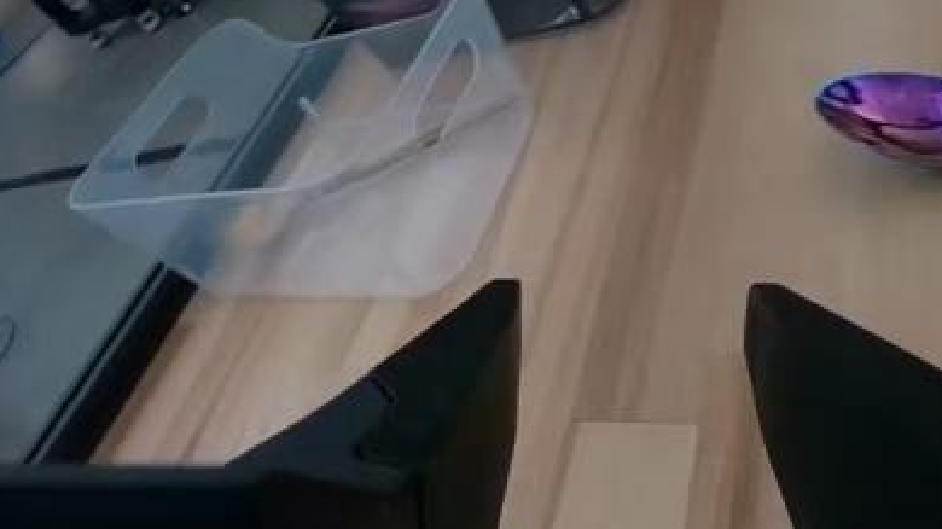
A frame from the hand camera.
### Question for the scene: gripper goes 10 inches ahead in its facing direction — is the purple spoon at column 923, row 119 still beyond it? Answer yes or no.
no

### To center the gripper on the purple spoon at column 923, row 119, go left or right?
right

